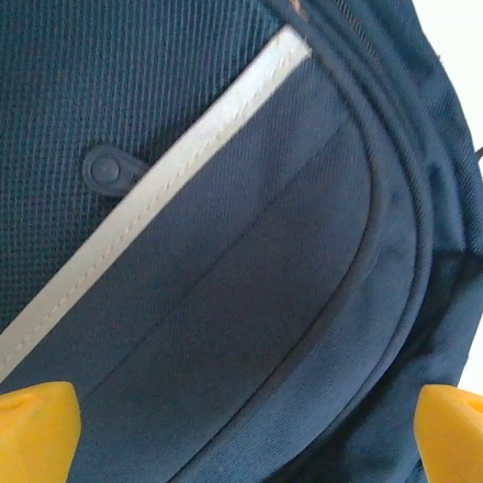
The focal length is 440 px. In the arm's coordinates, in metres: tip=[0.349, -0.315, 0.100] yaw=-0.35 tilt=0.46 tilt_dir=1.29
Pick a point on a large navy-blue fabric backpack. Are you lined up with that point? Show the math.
Large navy-blue fabric backpack: pixel (191, 200)
Where the gripper would land: (250, 364)
Offset right in the picture ≈ -0.016 m
Offset up in the picture ≈ 0.045 m
Picture right, in the arm's axes = (cos(yaw), sin(yaw)) = (cos(-0.35), sin(-0.35)) = (0.939, -0.343)
Picture up, in the arm's axes = (-sin(yaw), cos(yaw)) = (0.343, 0.939)
Move = offset right · picture right + offset up · picture up = -0.016 · (0.939, -0.343) + 0.045 · (0.343, 0.939) = (0.000, 0.048) m
Goal = tip + move = (0.349, -0.315) + (0.000, 0.048) = (0.349, -0.267) m
Distance to move = √(0.000² + 0.048²) = 0.048 m
Lined up (within 0.02 m)? 0.048 ≥ 0.02, so no
